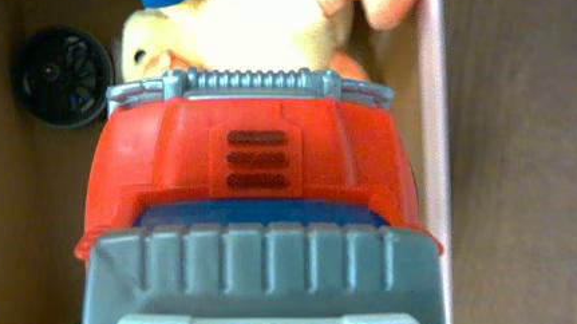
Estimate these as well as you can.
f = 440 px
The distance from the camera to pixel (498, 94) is 27.3 cm.
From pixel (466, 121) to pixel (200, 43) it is 16.6 cm.
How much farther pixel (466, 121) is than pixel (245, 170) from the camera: 20.5 cm.
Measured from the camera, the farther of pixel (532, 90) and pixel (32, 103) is pixel (532, 90).
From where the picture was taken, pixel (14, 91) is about 20.9 cm away.
